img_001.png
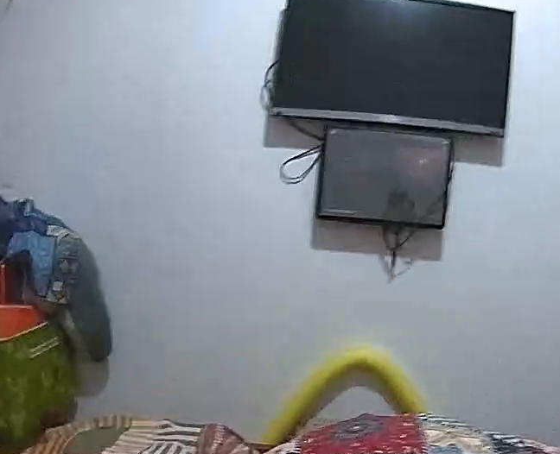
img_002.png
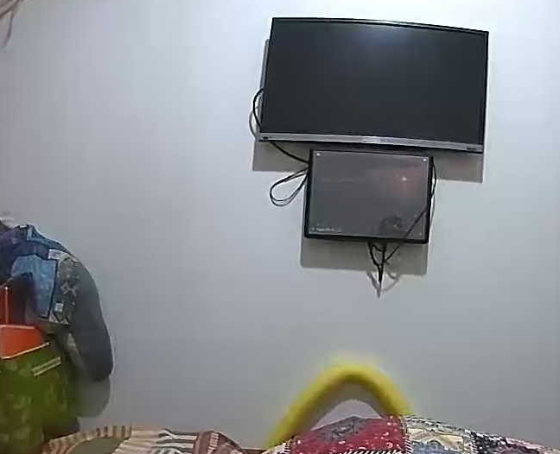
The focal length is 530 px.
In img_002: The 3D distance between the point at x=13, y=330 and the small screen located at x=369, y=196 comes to 1.22 m.
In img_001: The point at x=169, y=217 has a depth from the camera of 1.77 m.
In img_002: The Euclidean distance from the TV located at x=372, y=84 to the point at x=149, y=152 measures 0.79 m.
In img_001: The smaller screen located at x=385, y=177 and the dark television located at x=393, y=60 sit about 0.38 m from each other.
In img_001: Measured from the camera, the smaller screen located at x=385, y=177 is 1.60 m away.
